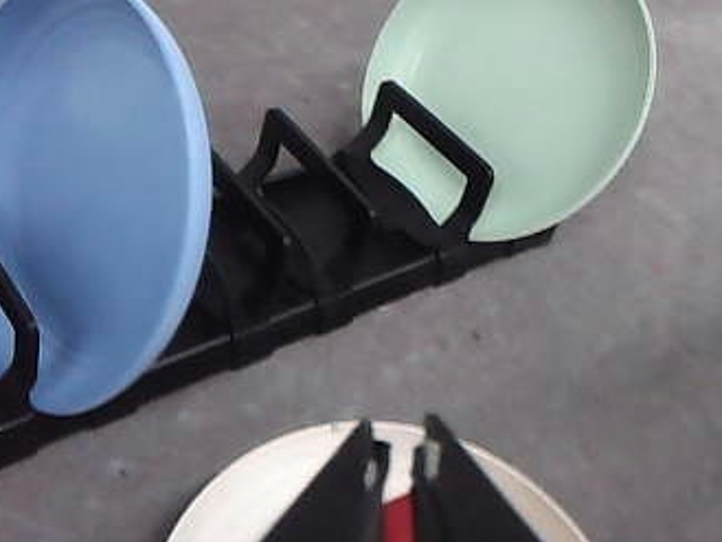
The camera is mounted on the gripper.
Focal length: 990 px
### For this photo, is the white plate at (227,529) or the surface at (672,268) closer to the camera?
The white plate at (227,529)

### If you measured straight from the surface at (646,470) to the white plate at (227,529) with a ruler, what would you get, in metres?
0.229 m

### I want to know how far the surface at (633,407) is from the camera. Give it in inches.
22.3 in

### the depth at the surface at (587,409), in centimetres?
55.8 cm

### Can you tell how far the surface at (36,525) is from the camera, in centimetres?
45.0 cm

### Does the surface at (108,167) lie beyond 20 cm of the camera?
Yes

